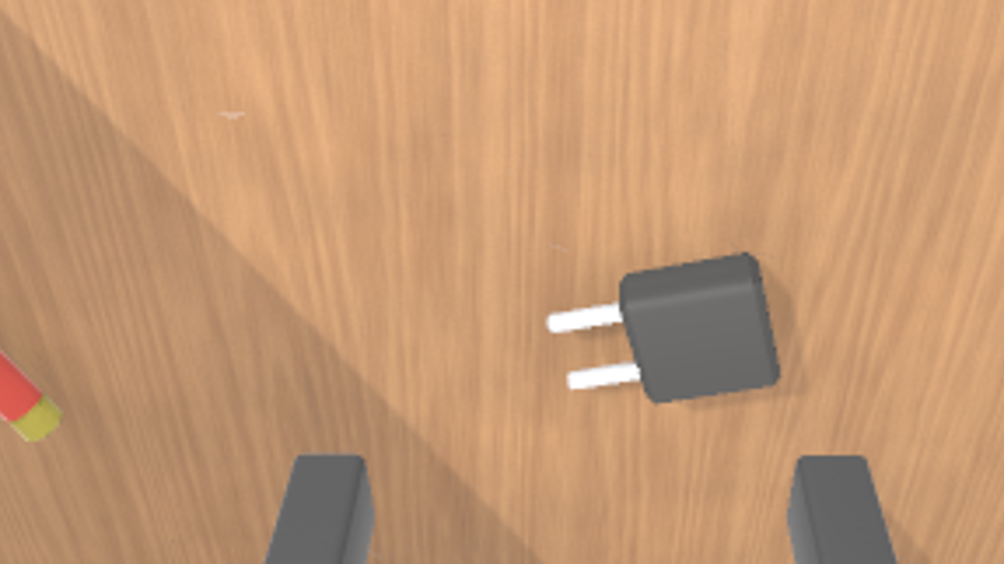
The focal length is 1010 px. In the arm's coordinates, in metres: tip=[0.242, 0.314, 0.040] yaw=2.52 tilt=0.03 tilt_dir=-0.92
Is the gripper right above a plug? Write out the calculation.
Plug: at (687, 331)
Spot straight below the gripper: (598, 43)
Gap right in the picture ≈ 0.021 m
Gap up in the picture ≈ -0.065 m
Picture right, in the arm's axes = (cos(yaw), sin(yaw)) = (cos(2.52), sin(2.52)) = (-0.813, 0.582)
Picture up, in the arm's axes = (-sin(yaw), cos(yaw)) = (-0.582, -0.813)
Move = gap right × picture right + gap up × picture up = 0.021 × (-0.813, 0.582) + (-0.065) × (-0.582, -0.813) = (0.021, 0.065) m
New position = tip + move = (0.242, 0.314) + (0.021, 0.065) = (0.263, 0.379) m
Distance to move = √(0.021² + 0.065²) = 0.068 m
Lined up (within 0.02 m)? 0.068 ≥ 0.02, so no
